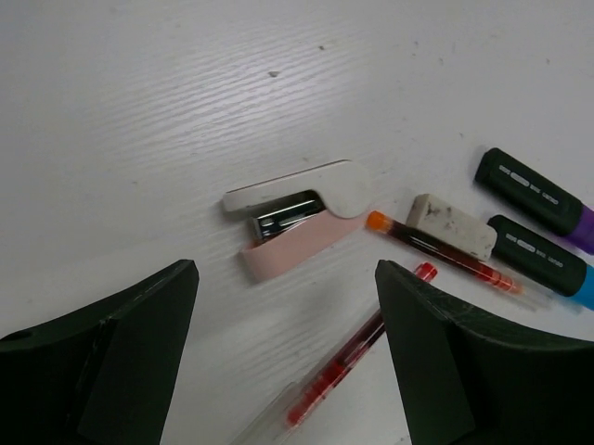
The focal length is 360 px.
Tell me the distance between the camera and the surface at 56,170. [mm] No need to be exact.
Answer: ~151 mm.
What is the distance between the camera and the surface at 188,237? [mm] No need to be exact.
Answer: ~168 mm.
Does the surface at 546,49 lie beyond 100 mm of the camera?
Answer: Yes.
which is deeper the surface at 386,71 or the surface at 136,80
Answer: The surface at 386,71.
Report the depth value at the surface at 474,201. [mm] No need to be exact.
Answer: ~219 mm.
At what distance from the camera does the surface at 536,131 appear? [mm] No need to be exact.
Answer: ~234 mm.
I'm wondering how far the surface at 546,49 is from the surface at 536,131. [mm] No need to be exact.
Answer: ~54 mm.
